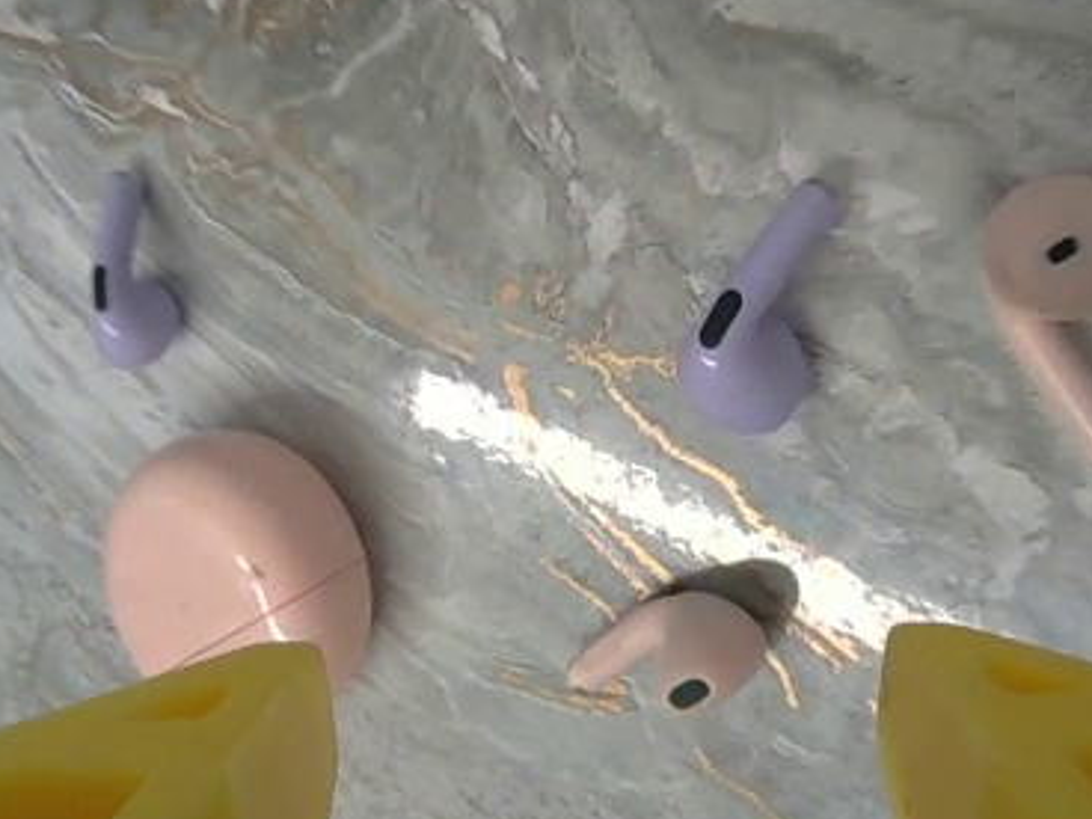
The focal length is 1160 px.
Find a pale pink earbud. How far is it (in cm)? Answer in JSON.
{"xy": [701, 639], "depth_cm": 15.1}
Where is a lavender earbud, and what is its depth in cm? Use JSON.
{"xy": [135, 313], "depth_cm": 19.0}
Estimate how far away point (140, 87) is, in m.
0.196
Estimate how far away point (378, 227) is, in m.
0.177
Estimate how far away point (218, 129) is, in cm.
18.9
